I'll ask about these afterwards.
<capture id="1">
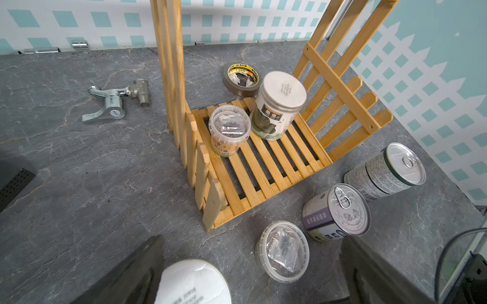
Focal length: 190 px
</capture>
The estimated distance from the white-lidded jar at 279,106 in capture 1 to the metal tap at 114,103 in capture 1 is 28.7 centimetres.
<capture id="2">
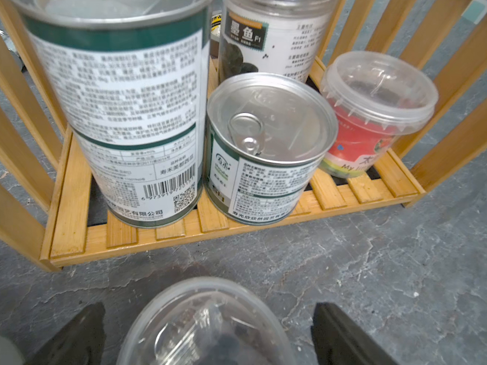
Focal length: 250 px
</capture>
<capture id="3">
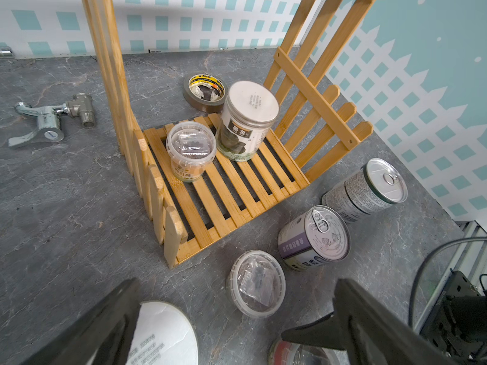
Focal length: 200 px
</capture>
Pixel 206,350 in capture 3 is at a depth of 25.2 centimetres.
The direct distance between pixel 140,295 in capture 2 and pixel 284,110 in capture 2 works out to 14.2 centimetres.
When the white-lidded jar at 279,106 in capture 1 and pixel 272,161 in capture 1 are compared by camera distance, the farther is pixel 272,161 in capture 1.
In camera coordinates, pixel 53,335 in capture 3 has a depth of 21.1 centimetres.
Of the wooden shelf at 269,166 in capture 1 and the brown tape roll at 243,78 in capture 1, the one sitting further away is the brown tape roll.
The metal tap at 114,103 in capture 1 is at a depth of 32.9 centimetres.
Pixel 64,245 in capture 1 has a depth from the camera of 25.3 centimetres.
